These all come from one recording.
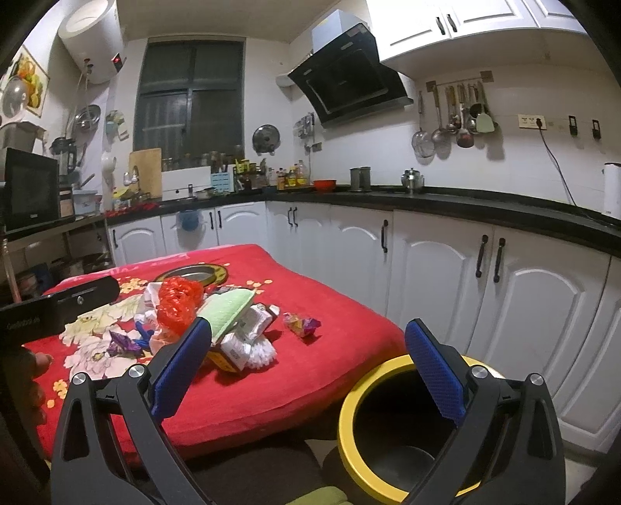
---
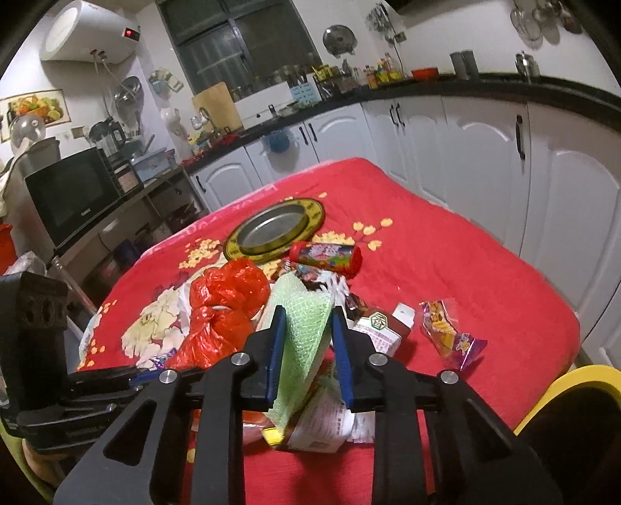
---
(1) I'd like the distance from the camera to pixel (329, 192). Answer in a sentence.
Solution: The z-distance from the camera to pixel (329, 192) is 0.47 m.
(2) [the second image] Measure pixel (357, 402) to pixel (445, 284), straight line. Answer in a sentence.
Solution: Between pixel (357, 402) and pixel (445, 284), the distance is 0.19 m.
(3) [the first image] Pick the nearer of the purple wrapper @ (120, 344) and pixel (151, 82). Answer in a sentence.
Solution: For the purple wrapper @ (120, 344) versus pixel (151, 82), closer to the camera is the purple wrapper @ (120, 344).
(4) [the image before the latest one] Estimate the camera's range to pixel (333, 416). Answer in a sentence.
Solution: The photo places pixel (333, 416) at a depth of 0.27 m.
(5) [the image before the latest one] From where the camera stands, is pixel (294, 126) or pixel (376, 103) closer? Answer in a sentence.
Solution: Looking at pixel (294, 126) and pixel (376, 103), the camera sits closer to pixel (376, 103).
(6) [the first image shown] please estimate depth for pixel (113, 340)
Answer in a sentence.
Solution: The distance from the camera to pixel (113, 340) comes out to 0.25 m.
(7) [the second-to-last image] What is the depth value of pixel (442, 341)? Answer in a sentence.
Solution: As far as I can tell, pixel (442, 341) is 0.72 m from the camera.
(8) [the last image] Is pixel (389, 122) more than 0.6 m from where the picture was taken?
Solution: yes
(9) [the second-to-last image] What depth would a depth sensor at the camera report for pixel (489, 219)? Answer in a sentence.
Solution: In camera coordinates, pixel (489, 219) has a depth of 0.51 m.
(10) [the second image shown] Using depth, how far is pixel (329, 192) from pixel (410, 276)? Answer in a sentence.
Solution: Pixel (329, 192) and pixel (410, 276) sit about 0.28 m from each other.
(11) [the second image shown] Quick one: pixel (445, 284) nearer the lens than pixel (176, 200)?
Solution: yes
